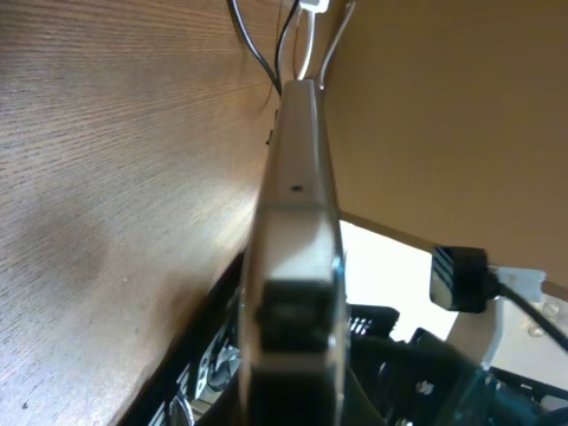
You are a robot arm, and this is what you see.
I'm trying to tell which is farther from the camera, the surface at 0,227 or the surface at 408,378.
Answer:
the surface at 408,378
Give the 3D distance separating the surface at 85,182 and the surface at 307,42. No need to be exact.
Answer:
42 cm
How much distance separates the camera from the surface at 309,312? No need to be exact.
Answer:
6 cm
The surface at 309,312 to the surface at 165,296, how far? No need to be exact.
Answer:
28 cm
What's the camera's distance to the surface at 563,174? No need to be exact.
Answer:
75 cm
